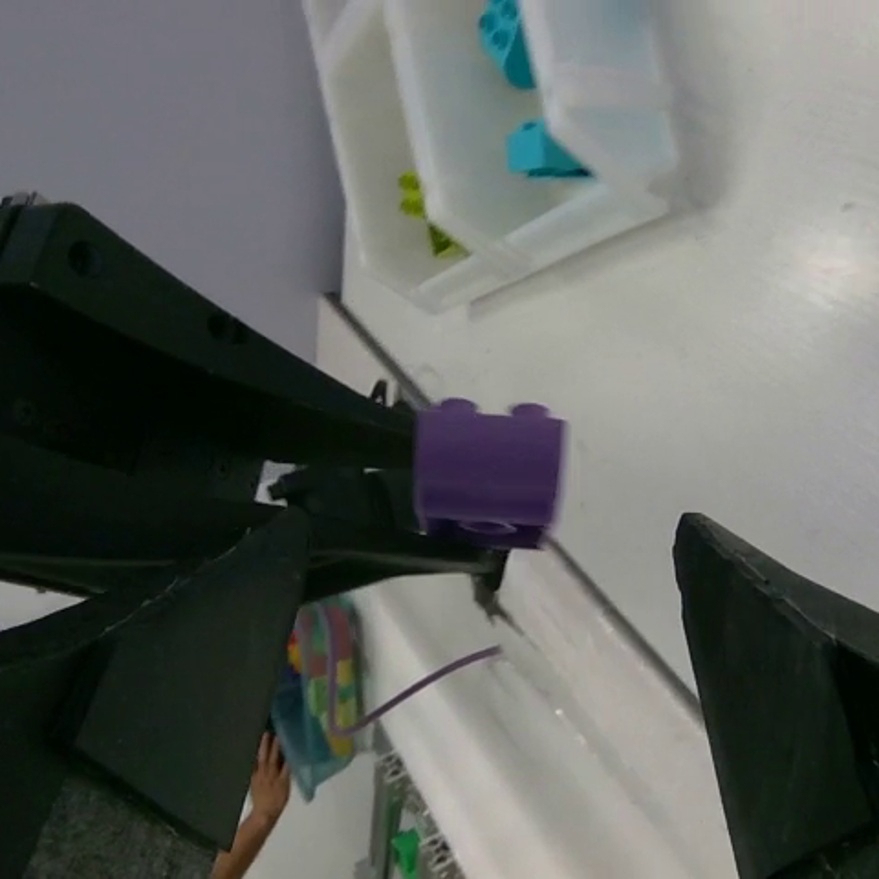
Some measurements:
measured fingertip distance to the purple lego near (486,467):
0.5 inches
